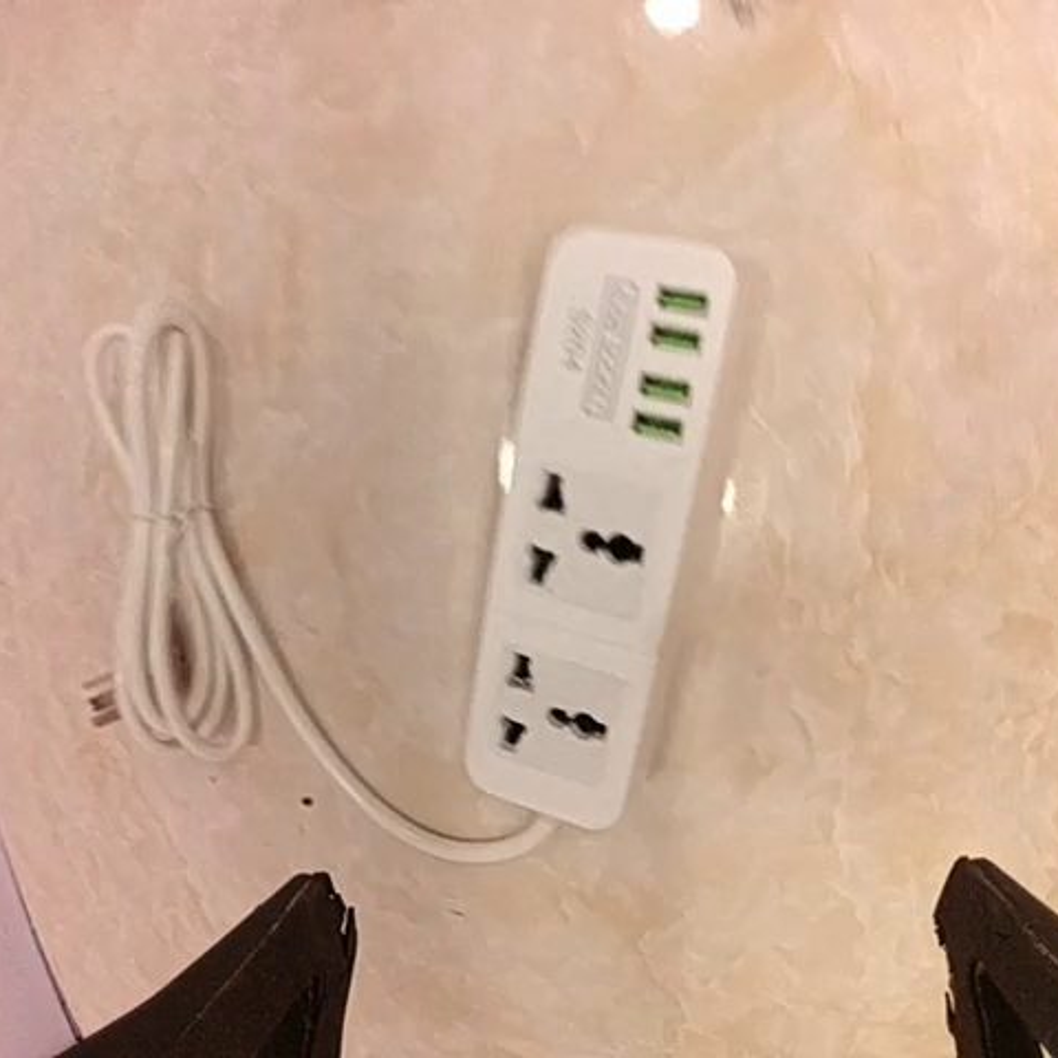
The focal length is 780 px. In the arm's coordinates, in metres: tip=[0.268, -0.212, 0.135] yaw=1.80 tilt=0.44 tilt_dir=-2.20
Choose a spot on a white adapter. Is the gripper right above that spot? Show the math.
White adapter: at (631, 351)
Spot straight below the gripper: (768, 649)
Gap right in the picture: about -0.029 m
Gap up in the picture: about 0.081 m
Picture right, in the arm's axes = (cos(yaw), sin(yaw)) = (cos(1.80), sin(1.80)) = (-0.227, 0.974)
Picture up, in the arm's axes = (-sin(yaw), cos(yaw)) = (-0.974, -0.227)
Move = gap right * picture right + gap up * picture up = -0.029 * (-0.227, 0.974) + 0.081 * (-0.974, -0.227) = (-0.072, -0.047) m
New position = tip + move = (0.268, -0.212) + (-0.072, -0.047) = (0.196, -0.259) m
Distance to move = sqrt((-0.072)^2 + (-0.047)^2) = 0.086 m
Lined up (within 0.02 m)? 0.086 >= 0.02, so no
